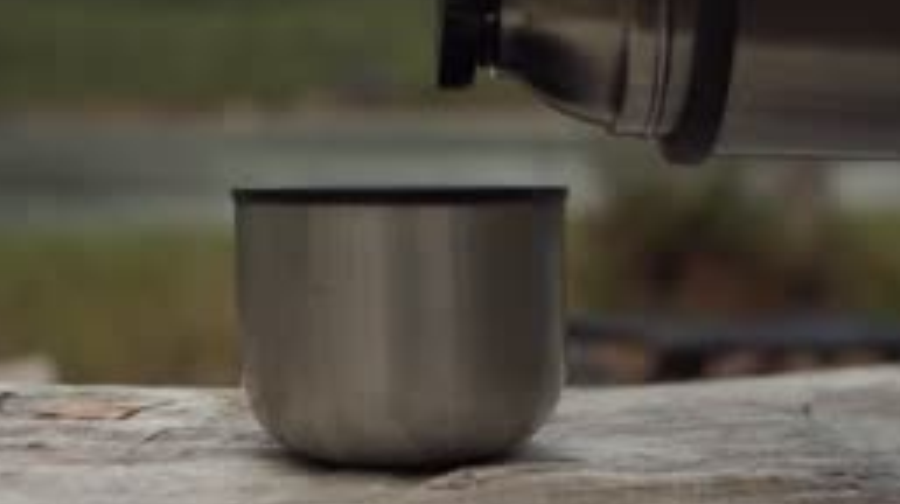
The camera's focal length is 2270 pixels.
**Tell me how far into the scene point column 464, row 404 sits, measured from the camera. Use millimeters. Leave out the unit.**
555

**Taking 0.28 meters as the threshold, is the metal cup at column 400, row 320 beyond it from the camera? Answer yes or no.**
yes

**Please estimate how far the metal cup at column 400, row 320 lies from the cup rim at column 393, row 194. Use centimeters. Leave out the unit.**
3.1

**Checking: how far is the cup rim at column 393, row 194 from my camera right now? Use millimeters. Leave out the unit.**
549

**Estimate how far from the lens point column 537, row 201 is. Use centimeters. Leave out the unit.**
55.7

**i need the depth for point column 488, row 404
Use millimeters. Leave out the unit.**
558

